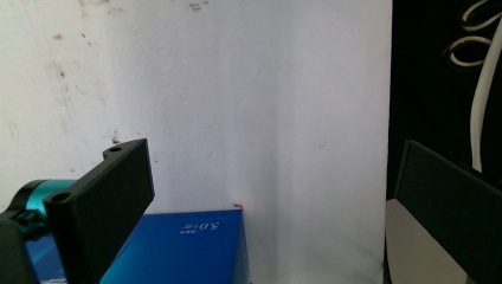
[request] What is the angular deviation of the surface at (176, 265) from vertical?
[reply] About 2°
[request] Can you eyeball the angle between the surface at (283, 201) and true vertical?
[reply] About 90°
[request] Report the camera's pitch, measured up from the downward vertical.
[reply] About 15°
